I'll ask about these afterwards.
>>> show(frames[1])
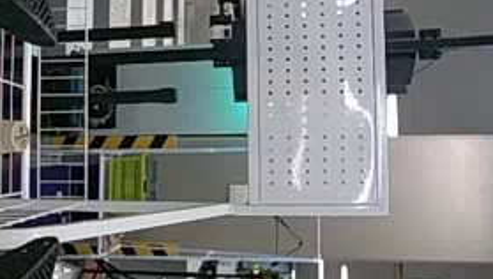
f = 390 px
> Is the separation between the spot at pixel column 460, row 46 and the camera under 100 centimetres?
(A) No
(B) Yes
A
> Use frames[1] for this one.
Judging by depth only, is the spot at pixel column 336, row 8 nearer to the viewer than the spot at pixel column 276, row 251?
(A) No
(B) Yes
B
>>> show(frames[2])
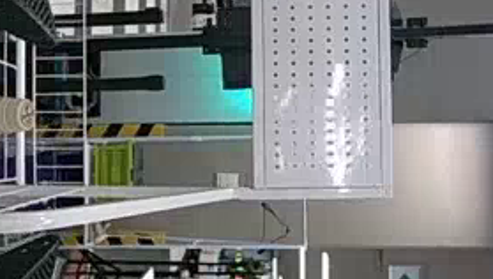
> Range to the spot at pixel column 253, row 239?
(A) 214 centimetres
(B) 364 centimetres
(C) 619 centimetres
A
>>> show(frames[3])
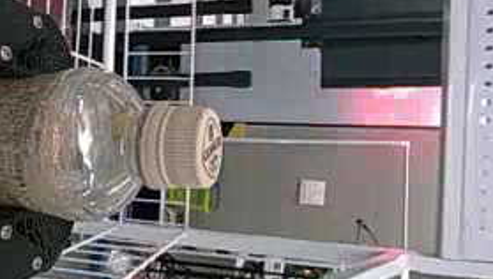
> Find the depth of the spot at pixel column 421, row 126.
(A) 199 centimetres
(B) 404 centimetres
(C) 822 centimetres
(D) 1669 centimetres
A
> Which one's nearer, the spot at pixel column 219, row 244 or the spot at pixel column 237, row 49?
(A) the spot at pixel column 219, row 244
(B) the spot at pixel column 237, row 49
A
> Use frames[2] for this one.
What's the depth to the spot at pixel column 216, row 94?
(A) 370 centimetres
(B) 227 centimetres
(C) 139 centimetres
B
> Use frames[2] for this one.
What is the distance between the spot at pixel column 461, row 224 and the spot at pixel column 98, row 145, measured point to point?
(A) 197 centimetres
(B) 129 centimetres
A
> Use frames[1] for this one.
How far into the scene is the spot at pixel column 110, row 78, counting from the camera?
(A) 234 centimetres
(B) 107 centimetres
A
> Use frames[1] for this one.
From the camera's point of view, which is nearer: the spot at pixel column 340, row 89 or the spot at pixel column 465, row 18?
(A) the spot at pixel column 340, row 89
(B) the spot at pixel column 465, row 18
A
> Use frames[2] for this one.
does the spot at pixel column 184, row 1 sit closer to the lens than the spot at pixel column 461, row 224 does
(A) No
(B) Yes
A
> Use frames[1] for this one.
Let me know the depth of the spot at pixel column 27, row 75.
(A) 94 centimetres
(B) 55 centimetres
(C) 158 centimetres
B
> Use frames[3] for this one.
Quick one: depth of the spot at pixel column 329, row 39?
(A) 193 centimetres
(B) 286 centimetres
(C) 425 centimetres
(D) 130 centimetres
D
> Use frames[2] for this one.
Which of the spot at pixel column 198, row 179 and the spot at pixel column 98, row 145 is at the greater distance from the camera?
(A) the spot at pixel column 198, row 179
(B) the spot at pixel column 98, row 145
A
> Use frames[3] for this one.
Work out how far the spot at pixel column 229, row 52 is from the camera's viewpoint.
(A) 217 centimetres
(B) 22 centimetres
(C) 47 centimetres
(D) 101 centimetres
A
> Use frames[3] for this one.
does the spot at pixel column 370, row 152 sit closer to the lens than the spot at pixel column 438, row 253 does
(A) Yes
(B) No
B
